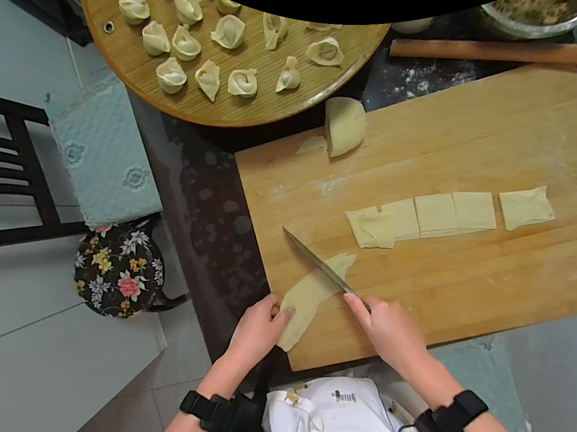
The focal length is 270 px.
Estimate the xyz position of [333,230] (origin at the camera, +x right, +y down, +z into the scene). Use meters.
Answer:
(0.079, 0.025, 0.468)

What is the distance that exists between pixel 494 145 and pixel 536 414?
5.495 ft

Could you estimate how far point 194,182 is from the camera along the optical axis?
1.675ft

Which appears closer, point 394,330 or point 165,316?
point 394,330

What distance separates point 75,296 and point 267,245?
0.789 metres

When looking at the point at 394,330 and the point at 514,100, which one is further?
the point at 514,100

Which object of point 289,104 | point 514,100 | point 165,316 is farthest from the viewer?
point 165,316

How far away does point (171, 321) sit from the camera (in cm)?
141.0

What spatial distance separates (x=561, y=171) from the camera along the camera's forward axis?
428 millimetres

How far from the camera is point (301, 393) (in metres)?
0.446

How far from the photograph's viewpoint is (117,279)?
2.749 feet

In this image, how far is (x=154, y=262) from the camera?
0.839 meters

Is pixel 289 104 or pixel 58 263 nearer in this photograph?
pixel 289 104

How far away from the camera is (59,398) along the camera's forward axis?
77.8cm

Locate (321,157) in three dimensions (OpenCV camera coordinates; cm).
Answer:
(5.7, -10.2, 46.3)

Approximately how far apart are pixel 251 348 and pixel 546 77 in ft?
2.008

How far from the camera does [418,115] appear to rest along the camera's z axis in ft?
1.450

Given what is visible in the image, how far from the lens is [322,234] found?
1.541ft

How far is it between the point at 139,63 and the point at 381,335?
1.702 ft

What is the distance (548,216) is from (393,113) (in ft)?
0.981

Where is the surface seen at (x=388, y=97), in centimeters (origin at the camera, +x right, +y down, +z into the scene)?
(17.6, -20.8, 47.2)

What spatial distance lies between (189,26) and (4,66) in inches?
48.83

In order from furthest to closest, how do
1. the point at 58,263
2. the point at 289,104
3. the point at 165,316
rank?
the point at 165,316
the point at 58,263
the point at 289,104
